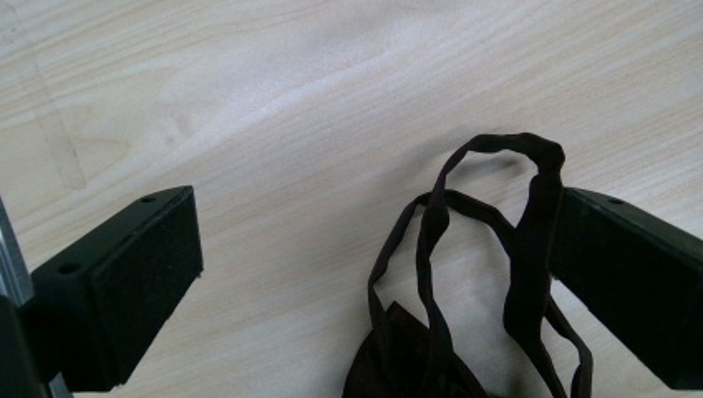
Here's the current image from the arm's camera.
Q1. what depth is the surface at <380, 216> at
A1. 14.4 cm

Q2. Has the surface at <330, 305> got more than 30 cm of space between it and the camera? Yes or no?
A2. no

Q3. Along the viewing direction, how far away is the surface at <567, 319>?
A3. 14.0 cm

